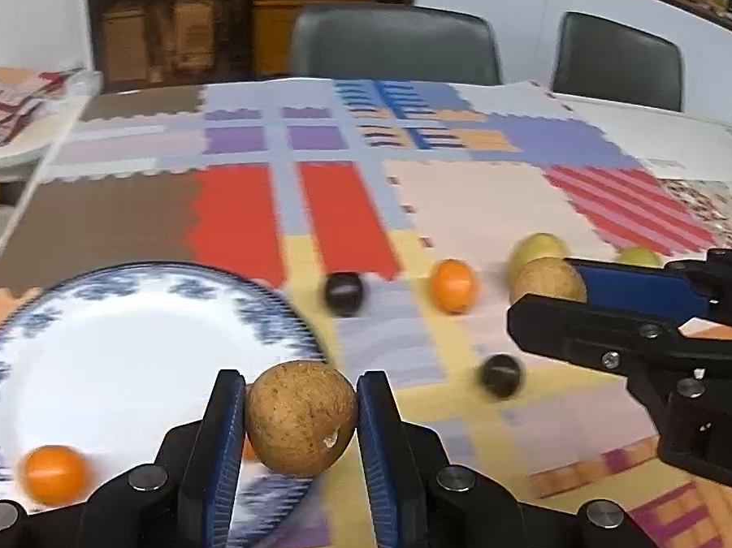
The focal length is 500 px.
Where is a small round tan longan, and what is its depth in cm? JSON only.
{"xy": [299, 419], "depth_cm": 11.1}
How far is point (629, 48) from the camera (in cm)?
86.6
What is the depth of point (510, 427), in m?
0.260
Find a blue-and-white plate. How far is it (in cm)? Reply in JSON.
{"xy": [114, 357], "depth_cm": 28.4}
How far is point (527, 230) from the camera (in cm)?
41.8
